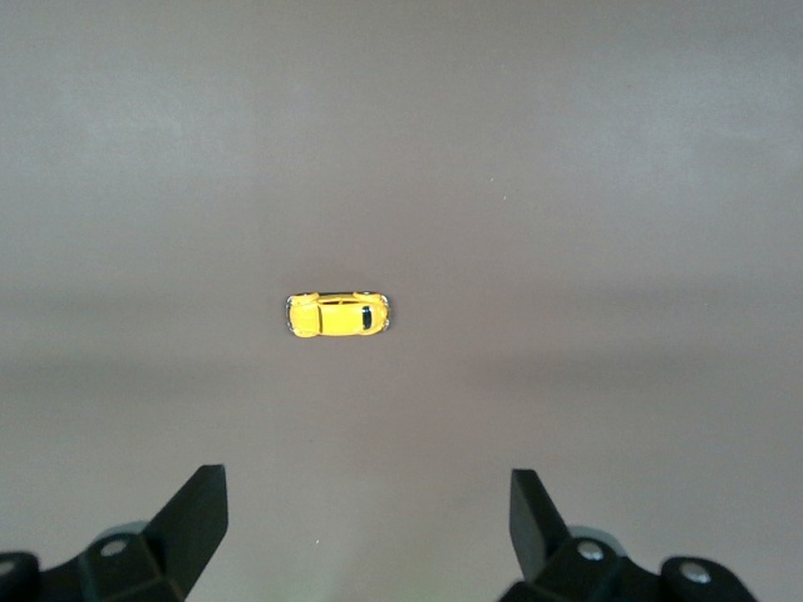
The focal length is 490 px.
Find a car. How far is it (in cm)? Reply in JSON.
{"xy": [330, 314], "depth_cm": 50.9}
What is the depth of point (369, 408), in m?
0.568
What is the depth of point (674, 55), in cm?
48.0
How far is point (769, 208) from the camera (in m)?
0.514
